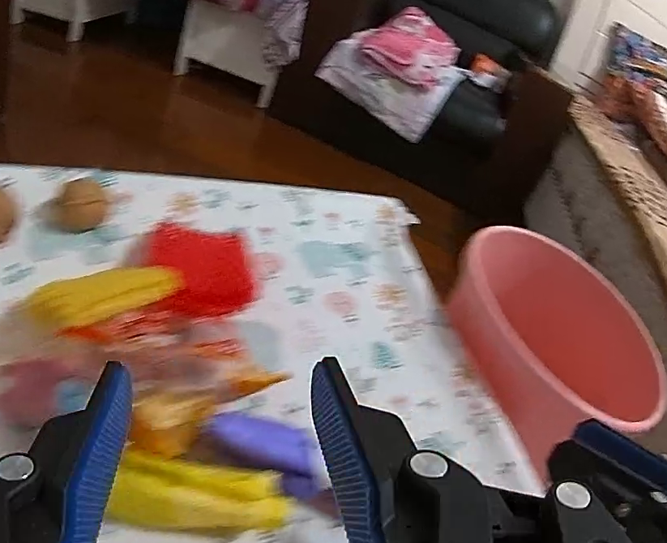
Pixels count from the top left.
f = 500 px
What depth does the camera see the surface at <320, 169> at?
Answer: It's roughly 152.3 centimetres from the lens.
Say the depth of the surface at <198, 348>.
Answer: Looks like 22.5 centimetres.
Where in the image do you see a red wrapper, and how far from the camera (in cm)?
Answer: <200, 265>, 26.3 centimetres
